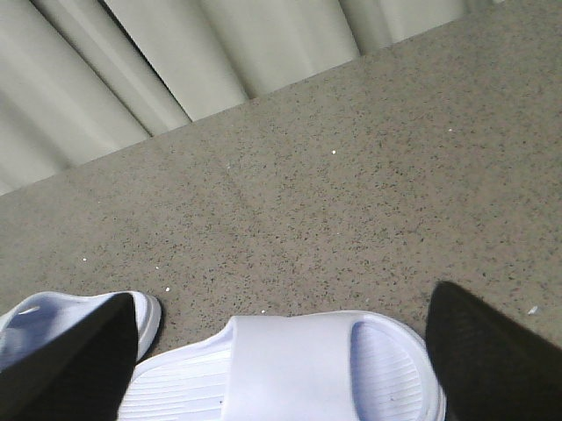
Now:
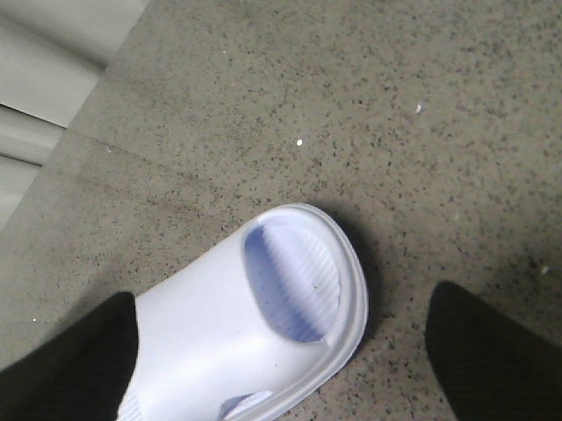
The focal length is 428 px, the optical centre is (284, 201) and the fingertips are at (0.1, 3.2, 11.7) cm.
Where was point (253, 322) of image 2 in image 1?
[343, 401]
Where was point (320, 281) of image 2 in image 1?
[399, 397]
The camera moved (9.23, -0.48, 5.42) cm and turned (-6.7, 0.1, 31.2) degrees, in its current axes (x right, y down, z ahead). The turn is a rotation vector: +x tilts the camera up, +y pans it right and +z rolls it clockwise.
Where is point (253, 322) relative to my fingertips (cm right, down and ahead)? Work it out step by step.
In image 1: (343, 401)
Lens distortion: small
With the camera's turn undone = (343, 401) rotated by (6.7, -0.1, -31.2) degrees = (418, 289)
Shift in x = 418 - 253 = 165 px
Pixels from centre = 418 - 284 = 134 px
Depth = (focal length × move right - pixels from centre × move ahead) / shift = (428 × 9.23 - 134 × 5.42) / 165 = (3950.44 - 726.28) / 165 = 3224.16 / 165 = 19.5 cm
Right of the camera = (x - centre x) × depth / focal length = (253 - 284) × 19.5 / 428 = -1.4 cm
Down from the camera = (y - centre y) × depth / focal length = (322 - 201) × 19.5 / 428 = 5.5 cm
Offset = (right, down, depth) - fingertips = (-1.4, 5.5, 19.5) - (0.1, 3.2, 11.7) = (-1.5, 2.3, 7.8) cm
Between the fingers? no
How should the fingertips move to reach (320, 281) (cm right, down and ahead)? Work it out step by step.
In image 1: (399, 397)
Lens distortion: small
With the camera's turn undone = (399, 397) rotated by (6.7, -0.1, -31.2) degrees = (463, 259)
Shift in x = 463 - 320 = 143 px
Pixels from centre = 463 - 284 = 179 px
Depth = (focal length × move right - pixels from centre × move ahead) / shift = (428 × 9.23 - 179 × 5.42) / 143 = (3950.44 - 970.18) / 143 = 2980.26 / 143 = 20.8 cm
Right of the camera = (x - centre x) × depth / focal length = (320 - 284) × 20.8 / 428 = 1.7 cm
Down from the camera = (y - centre y) × depth / focal length = (281 - 201) × 20.8 / 428 = 3.9 cm
Offset = (right, down, depth) - fingertips = (1.7, 3.9, 20.8) - (0.1, 3.2, 11.7) = (1.6, 0.7, 9.1) cm
Between the fingers? no
